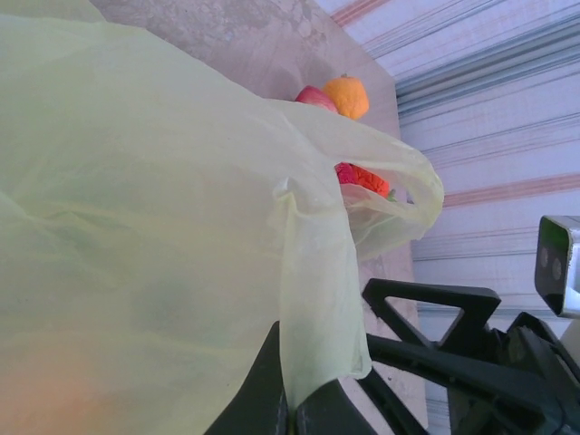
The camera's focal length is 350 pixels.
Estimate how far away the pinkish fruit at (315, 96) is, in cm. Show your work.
True span: about 4.1 cm
Opposite edges: (299, 92), (333, 102)
Span in pixels = sqrt((333 - 299)^2 + (102 - 92)^2) = 35 px
Depth = focal length * true span / span in pixels = 350 * 4.1 / 35 = 41.0 cm
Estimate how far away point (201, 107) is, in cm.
25.7
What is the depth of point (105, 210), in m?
0.239
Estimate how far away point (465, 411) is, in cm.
15.9
